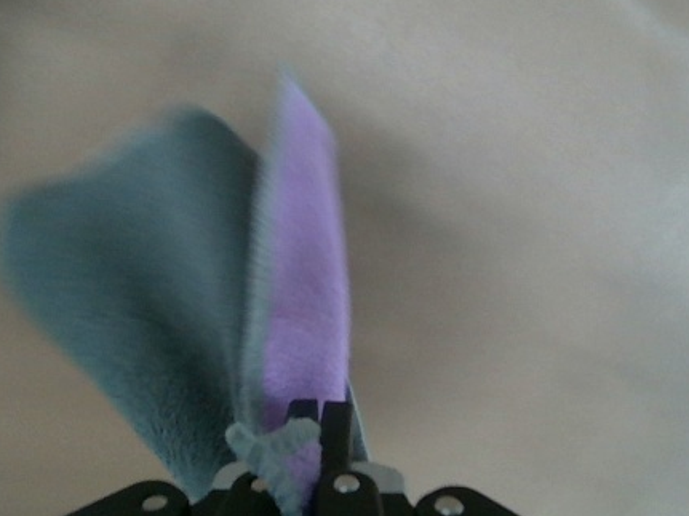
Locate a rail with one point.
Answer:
I can't spot any rail.
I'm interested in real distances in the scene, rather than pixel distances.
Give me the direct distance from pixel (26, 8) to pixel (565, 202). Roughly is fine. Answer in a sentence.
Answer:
The actual distance between pixel (26, 8) and pixel (565, 202) is close to 48 centimeters.
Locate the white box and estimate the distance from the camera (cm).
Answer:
I can't find the white box in this picture.
